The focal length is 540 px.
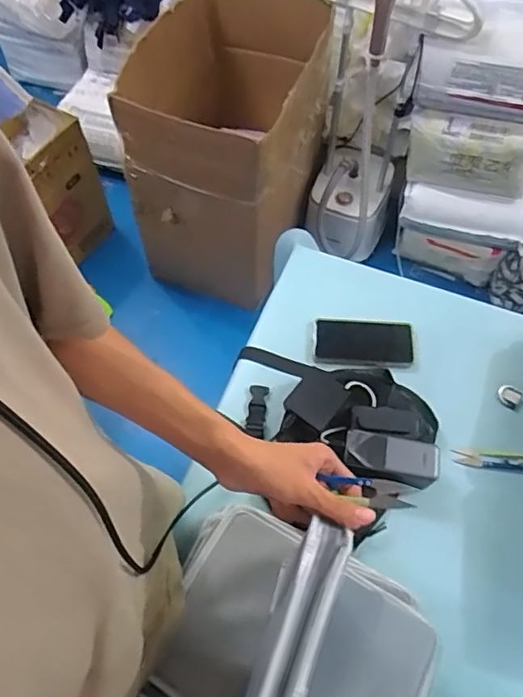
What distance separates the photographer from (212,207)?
1.42 metres

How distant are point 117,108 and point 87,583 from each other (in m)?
1.17

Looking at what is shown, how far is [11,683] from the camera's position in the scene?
37.0cm

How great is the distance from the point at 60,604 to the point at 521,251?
5.190 ft

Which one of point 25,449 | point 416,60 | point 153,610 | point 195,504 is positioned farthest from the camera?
point 416,60

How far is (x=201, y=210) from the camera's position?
144.2 centimetres

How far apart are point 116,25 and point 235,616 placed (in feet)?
6.28

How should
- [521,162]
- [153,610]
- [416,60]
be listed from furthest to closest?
[521,162]
[416,60]
[153,610]

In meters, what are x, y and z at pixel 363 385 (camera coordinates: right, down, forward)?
(0.154, 0.056, 0.826)

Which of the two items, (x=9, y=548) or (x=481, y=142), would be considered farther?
(x=481, y=142)

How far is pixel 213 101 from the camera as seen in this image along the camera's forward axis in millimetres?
1764

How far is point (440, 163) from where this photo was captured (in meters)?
1.48

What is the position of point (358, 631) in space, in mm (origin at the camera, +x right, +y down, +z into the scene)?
(111, 326, 626)

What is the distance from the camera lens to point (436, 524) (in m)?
0.76

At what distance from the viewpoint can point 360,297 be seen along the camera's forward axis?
92.7 centimetres

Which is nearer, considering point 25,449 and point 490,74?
point 25,449

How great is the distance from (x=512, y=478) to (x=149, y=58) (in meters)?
1.34

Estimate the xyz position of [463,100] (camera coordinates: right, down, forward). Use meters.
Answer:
(0.499, -0.613, 1.344)

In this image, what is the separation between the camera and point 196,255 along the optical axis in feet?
5.43

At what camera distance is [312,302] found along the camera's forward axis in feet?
3.03

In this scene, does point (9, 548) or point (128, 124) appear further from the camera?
point (128, 124)

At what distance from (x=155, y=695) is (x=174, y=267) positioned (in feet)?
4.36

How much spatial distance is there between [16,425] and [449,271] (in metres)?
1.73
